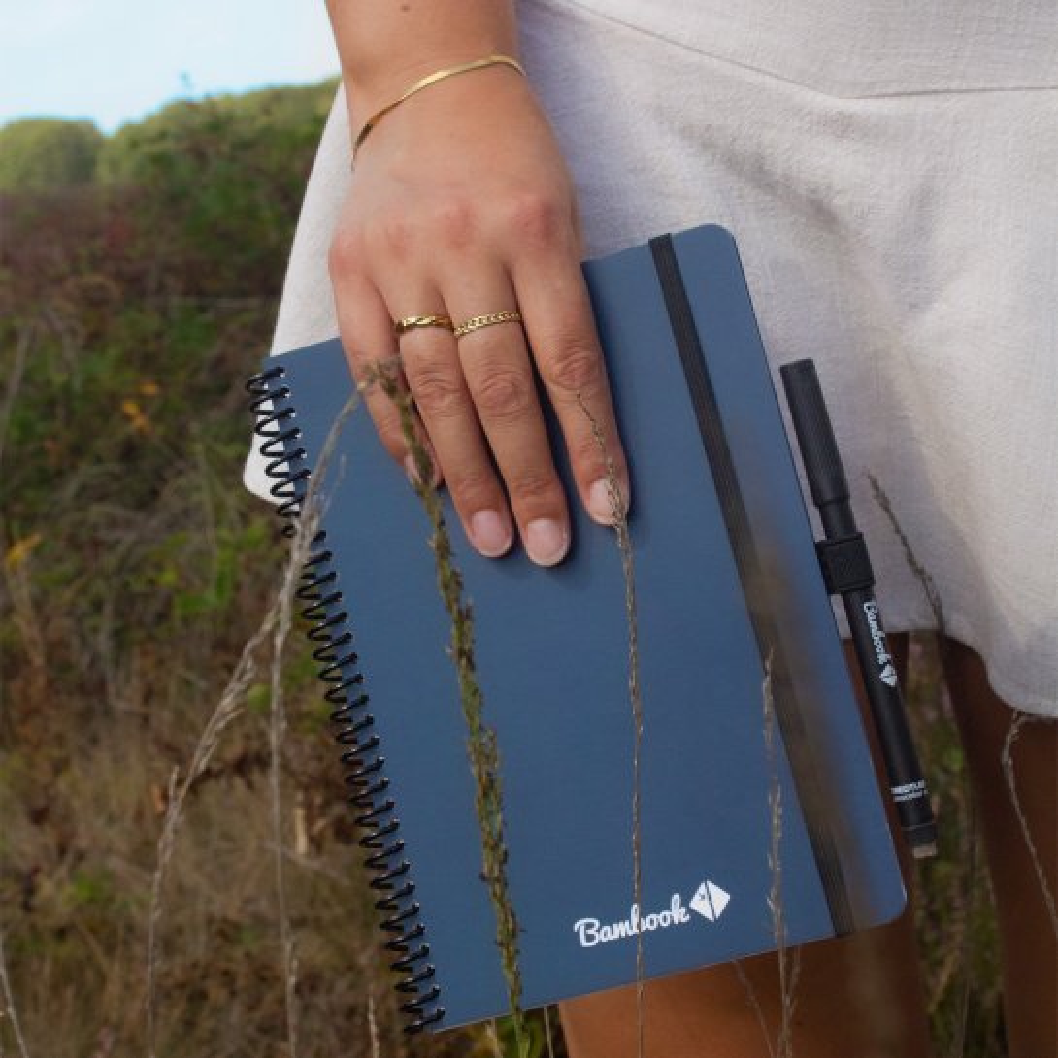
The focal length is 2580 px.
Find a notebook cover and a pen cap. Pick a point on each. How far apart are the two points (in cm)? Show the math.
Notebook cover: at (587, 674), depth ≈ 75.1 cm
Pen cap: at (814, 431), depth ≈ 76.3 cm
Difference in the image plane ≈ 9.8 cm
Depth difference = 76.3 - 75.1 = 1.2 cm
Distance = sqrt(difference in the image plane^2 + depth difference^2) = sqrt(9.8^2 + 1.2^2) = 9.9 cm
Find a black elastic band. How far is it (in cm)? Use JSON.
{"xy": [750, 579], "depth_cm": 74.0}
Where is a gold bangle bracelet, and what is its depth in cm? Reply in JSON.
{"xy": [429, 82], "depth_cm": 75.3}
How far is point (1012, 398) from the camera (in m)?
0.75
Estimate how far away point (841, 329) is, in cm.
78.8
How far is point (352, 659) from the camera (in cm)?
77.0
